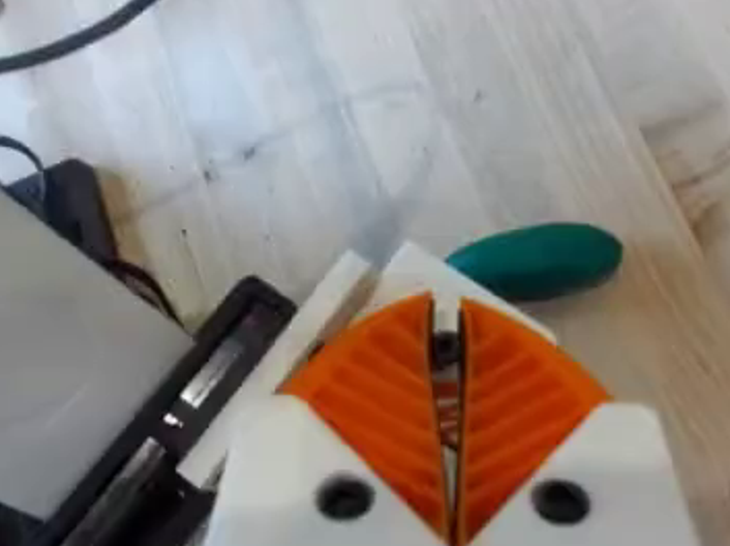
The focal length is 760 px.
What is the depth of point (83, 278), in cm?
16.5
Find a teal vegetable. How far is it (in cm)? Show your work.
Pixel: (540, 261)
Endpoints: (529, 229), (543, 298)
Apparent size = sqrt((543 - 529)^2 + (298 - 229)^2) = 70 px
Actual size ≈ 3.3 cm
Distance from the camera = focal length * actual size / apparent size = 760 * 3.3 / 70 = 35.8 cm
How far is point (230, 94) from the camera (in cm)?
42.8
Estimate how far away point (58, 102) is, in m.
0.441
